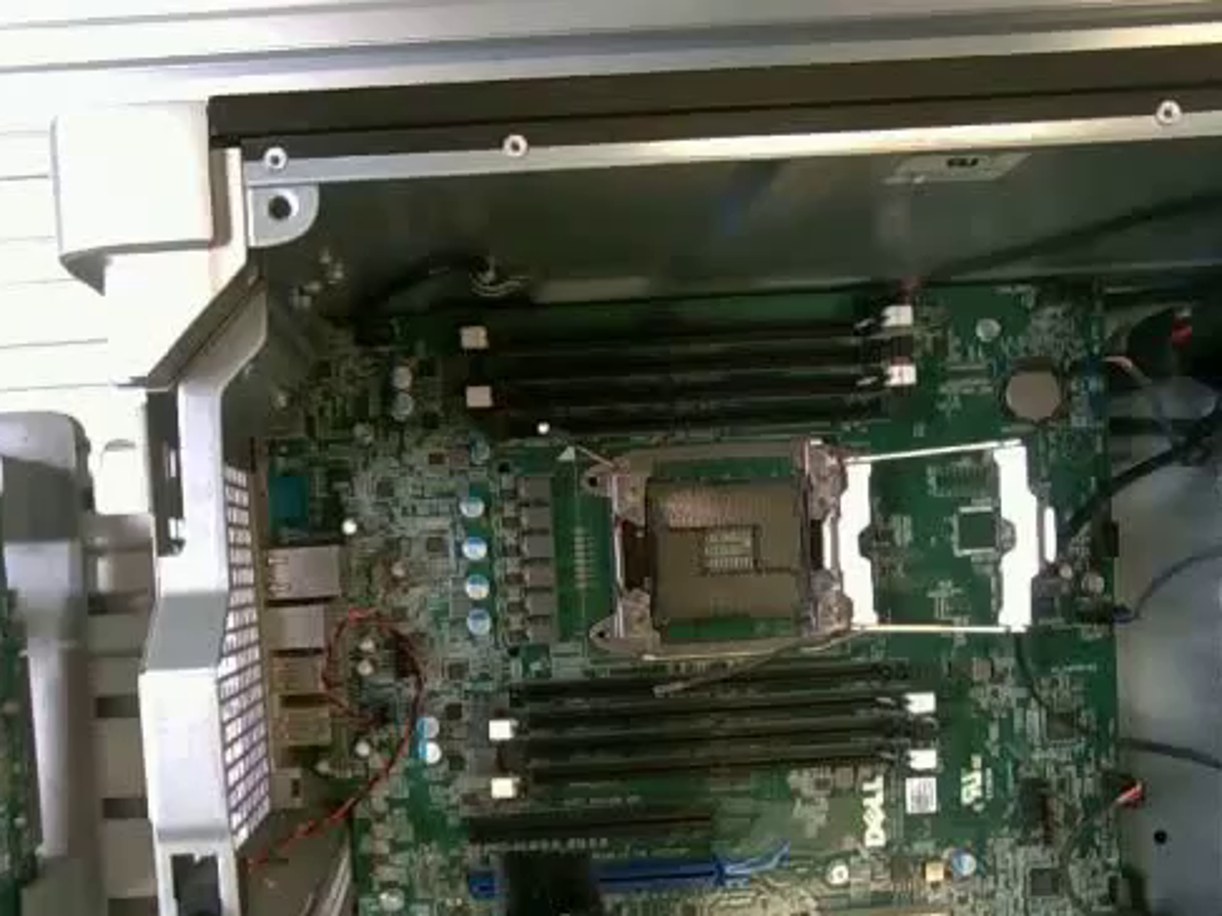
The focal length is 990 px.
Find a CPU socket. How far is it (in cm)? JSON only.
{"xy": [728, 565], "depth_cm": 35.8}
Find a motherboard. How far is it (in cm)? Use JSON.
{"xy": [683, 591], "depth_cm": 35.9}
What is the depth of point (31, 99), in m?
0.370
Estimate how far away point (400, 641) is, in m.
0.360
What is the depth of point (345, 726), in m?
0.356
